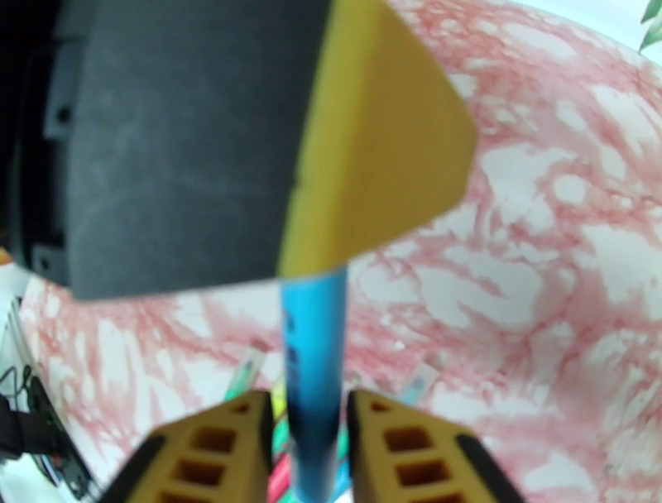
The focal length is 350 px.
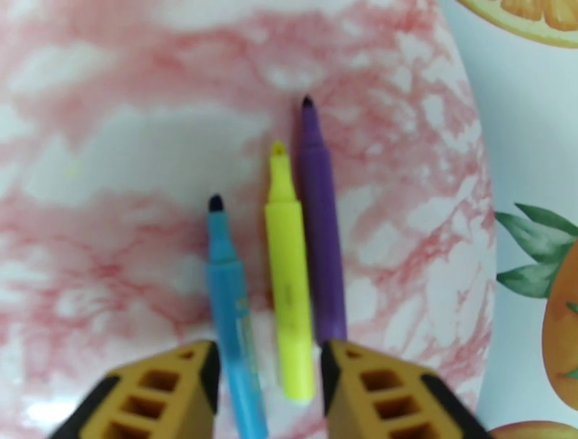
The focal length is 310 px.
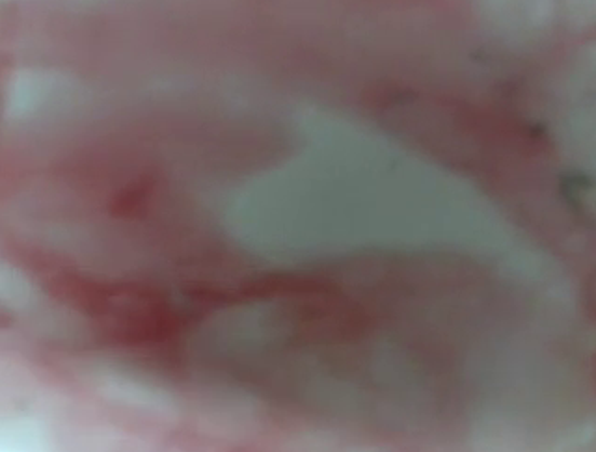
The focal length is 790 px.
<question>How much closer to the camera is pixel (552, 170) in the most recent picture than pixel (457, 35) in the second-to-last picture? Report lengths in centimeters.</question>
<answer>9</answer>
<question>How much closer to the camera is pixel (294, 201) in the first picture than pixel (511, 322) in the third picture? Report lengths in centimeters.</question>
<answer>12</answer>
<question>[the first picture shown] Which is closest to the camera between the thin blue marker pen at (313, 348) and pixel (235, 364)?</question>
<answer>thin blue marker pen at (313, 348)</answer>
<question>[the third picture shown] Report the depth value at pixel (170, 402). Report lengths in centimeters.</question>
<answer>15</answer>
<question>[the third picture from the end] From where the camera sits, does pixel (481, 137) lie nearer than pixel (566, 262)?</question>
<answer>no</answer>
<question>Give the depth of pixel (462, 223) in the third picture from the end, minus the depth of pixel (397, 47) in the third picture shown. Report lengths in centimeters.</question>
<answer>7</answer>
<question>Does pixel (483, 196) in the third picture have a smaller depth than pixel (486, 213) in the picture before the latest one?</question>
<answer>yes</answer>
